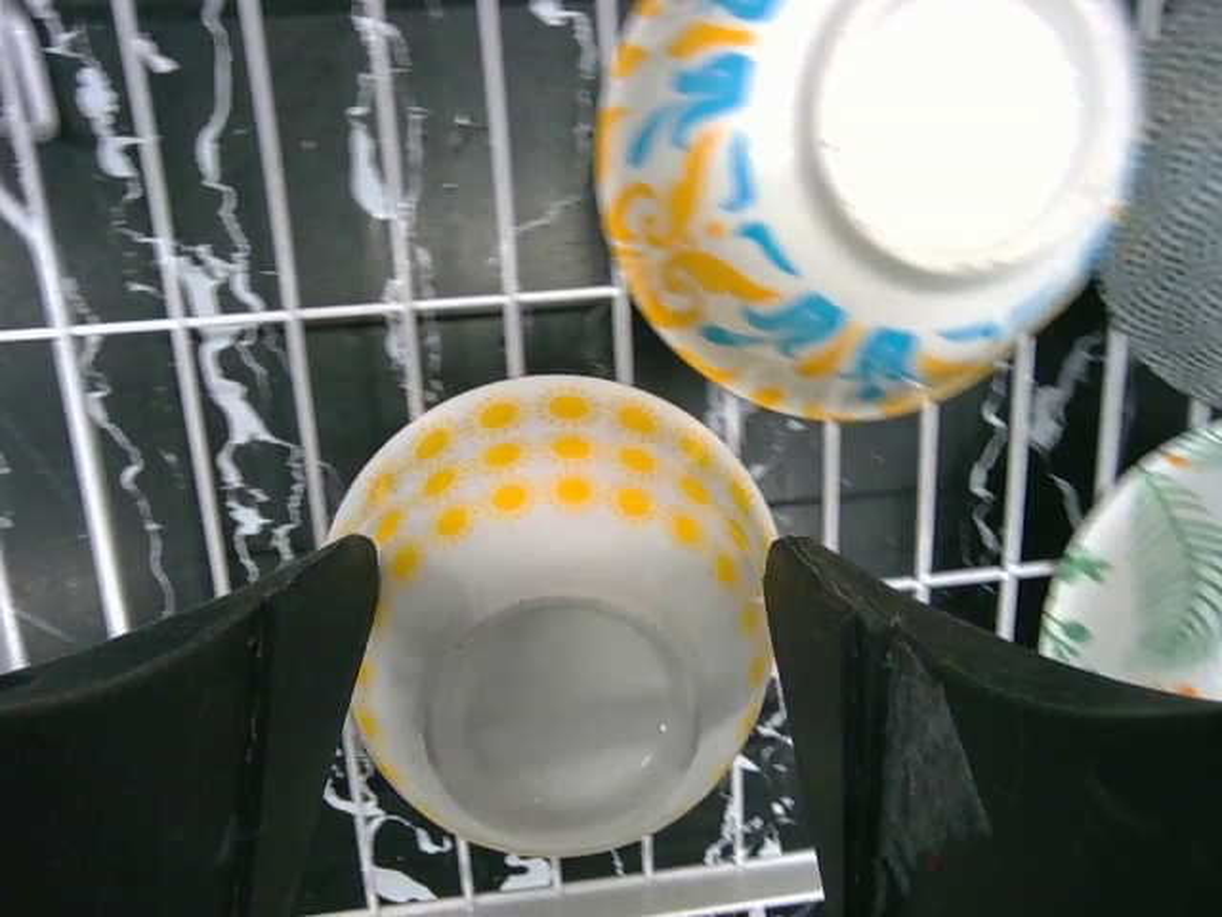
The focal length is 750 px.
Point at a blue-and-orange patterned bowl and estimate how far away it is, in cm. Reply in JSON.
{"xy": [860, 191], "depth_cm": 12.8}
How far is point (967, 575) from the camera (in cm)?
25.5
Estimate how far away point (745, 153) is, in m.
0.135
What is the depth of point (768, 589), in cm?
14.9
